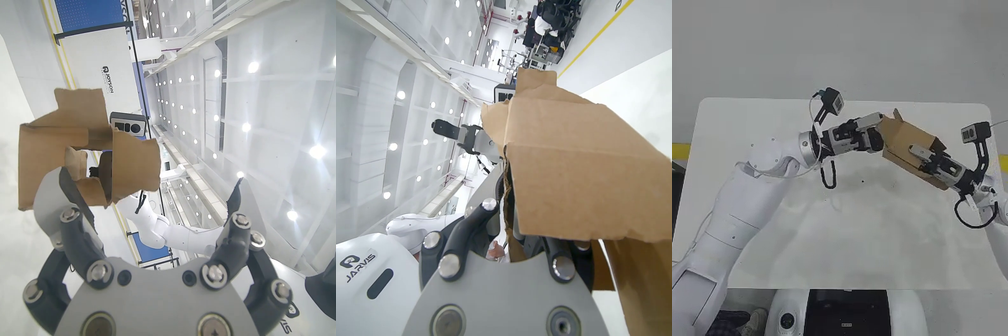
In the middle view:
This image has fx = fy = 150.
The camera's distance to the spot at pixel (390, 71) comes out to 12.0ft.
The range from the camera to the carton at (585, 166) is 0.2ft.
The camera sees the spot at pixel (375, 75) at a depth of 11.1ft.
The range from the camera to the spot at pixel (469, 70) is 14.2ft.
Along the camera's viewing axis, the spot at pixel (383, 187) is 14.3ft out.
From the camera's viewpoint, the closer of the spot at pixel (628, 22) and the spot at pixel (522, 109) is the spot at pixel (522, 109).
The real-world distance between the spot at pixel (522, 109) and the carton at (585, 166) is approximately 0.2ft.
